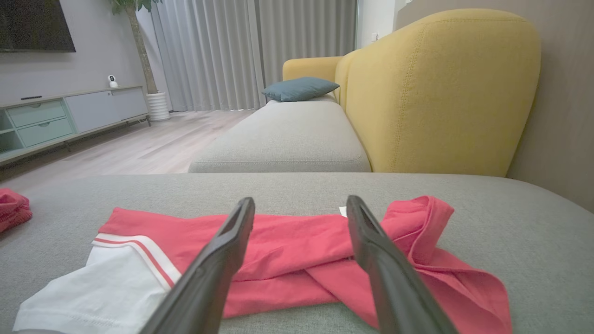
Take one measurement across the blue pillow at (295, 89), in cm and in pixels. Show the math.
True size ≈ 53.4 cm
Endpoints: (266, 96), (334, 82)
Apparent size = √((334 − 266)² + (96 − 82)²) = 69 px
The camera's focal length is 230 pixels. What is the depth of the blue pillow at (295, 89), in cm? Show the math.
Depth = focal length × true size ÷ apparent size = 230 × 53.4 ÷ 69 = 178.0 cm
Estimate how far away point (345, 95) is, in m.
1.55
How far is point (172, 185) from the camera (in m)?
0.43
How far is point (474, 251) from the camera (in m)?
0.25
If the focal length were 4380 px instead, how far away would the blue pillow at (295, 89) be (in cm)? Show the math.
Depth = focal length × true size ÷ apparent size = 4380 × 53.4 ÷ 69 = 3389.7 cm
